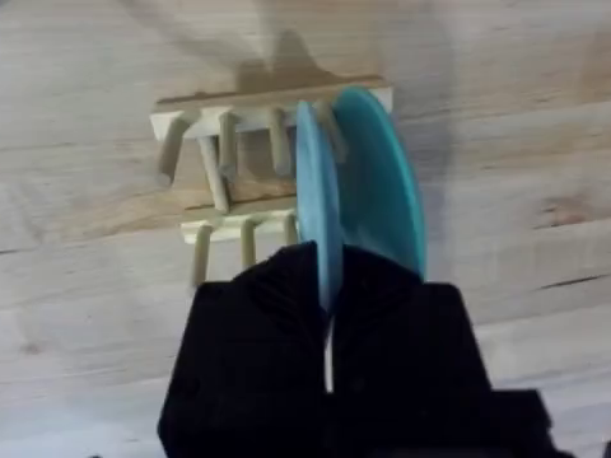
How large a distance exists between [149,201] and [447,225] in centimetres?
19.2

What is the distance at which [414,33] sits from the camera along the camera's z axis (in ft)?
0.787

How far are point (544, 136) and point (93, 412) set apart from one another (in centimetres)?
38.9

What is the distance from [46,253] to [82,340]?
0.251 feet

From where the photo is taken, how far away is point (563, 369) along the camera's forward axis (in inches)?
16.60

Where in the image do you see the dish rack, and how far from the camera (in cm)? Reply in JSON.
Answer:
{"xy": [229, 167], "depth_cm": 22.8}

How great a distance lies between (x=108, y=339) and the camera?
33.6 centimetres

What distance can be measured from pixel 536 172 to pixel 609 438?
0.388 metres

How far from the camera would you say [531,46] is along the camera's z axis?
250 mm

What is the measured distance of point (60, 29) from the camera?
22.2 centimetres

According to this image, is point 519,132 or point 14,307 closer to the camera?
point 519,132

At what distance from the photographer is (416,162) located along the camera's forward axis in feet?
0.927

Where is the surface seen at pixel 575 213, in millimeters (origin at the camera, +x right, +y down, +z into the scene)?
(190, -11, 319)

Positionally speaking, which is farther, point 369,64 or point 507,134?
point 507,134

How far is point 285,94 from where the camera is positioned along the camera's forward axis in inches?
9.69

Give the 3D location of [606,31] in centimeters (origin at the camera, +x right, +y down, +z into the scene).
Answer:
(16.7, -11.0, 25.0)

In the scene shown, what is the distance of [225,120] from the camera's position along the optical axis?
9.30 inches

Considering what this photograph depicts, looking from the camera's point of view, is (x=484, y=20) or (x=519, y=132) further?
(x=519, y=132)

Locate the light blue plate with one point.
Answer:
(315, 210)
